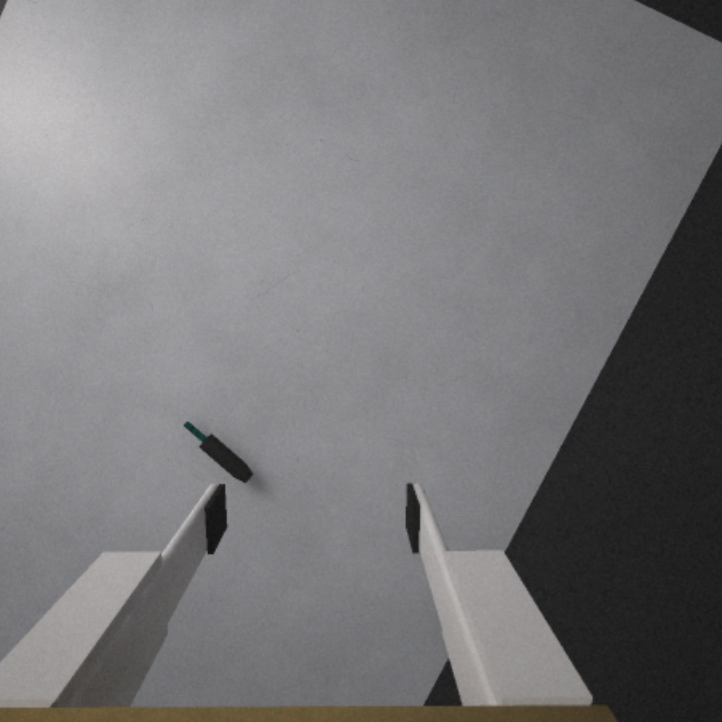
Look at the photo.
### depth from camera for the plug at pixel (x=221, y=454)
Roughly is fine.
Approximately 9 inches.

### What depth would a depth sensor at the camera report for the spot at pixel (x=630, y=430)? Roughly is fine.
Around 10 inches.

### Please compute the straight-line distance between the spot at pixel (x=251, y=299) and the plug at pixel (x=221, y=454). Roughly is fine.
Best guess: 3 inches.

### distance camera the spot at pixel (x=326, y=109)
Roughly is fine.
Estimated at 9 inches.

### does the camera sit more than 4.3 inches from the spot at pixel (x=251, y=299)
Yes

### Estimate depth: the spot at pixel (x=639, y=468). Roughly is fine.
I'd say 10 inches.

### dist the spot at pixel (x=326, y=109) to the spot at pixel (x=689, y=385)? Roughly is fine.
They're about 9 inches apart.

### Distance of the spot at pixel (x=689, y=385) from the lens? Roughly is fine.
Depth: 10 inches.

